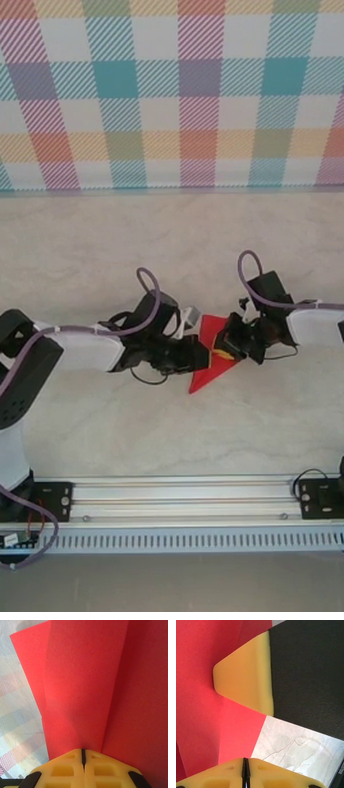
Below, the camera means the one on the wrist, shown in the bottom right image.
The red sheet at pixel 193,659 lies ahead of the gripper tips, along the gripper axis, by 2cm.
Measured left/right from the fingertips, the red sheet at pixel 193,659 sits 3cm left.
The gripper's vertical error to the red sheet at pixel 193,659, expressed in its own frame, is 5cm up.
